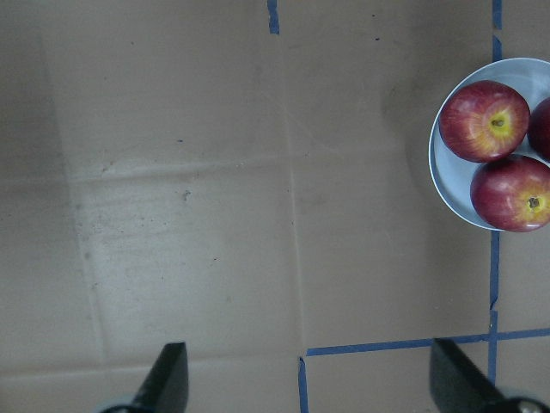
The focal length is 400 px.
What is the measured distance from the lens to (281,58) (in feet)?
1.41

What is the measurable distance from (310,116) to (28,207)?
335mm

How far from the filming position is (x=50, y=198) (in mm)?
452

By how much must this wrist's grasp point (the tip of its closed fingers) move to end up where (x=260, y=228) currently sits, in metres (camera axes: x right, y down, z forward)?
(-0.030, -0.032, 0.302)

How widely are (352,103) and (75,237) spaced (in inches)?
13.73

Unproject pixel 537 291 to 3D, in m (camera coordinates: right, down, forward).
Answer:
(0.312, 0.101, 0.476)

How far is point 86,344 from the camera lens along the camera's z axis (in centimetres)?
48.5

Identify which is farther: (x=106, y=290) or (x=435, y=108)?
(x=106, y=290)

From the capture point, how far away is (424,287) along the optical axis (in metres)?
0.47

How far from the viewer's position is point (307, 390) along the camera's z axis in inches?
19.60

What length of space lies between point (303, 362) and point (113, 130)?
0.35m

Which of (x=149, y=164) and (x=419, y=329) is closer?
(x=149, y=164)

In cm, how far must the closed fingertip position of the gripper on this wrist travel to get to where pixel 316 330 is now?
33.9

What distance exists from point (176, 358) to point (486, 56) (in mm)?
447

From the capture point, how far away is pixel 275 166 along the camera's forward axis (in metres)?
0.45

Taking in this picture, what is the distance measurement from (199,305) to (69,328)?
0.16 m

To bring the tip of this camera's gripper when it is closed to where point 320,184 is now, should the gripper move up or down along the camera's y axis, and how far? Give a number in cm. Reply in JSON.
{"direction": "up", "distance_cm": 8.3}

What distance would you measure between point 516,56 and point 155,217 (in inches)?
17.15

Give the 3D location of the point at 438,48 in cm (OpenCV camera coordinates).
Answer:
(17.3, -16.9, 42.7)

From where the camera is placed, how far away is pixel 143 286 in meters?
0.47

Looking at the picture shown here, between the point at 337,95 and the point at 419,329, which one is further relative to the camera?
the point at 419,329

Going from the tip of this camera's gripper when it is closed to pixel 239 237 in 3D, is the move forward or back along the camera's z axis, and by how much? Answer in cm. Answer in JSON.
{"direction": "forward", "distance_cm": 30.3}

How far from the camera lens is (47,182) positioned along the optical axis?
1.472 feet

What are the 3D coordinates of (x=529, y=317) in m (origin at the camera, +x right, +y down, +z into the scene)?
(0.306, 0.135, 0.482)

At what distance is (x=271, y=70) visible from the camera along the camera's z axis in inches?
16.96
